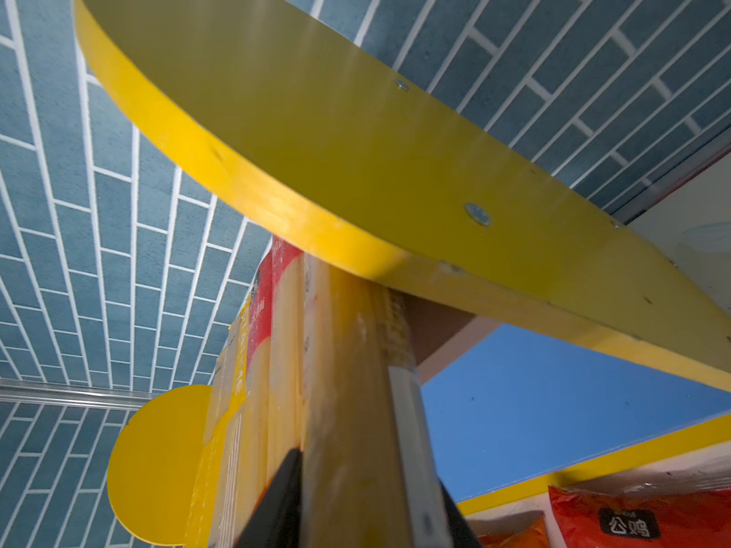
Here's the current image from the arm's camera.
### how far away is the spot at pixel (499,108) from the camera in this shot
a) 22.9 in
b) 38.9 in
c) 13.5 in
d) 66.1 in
c)

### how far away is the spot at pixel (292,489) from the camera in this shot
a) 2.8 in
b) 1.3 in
a)

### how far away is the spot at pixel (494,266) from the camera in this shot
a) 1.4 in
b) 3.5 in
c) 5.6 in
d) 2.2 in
b)

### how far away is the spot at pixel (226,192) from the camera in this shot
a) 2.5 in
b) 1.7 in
a)

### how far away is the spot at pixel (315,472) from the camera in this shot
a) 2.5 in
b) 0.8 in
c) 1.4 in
a)

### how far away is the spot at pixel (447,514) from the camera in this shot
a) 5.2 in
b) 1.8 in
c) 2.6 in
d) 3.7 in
c)

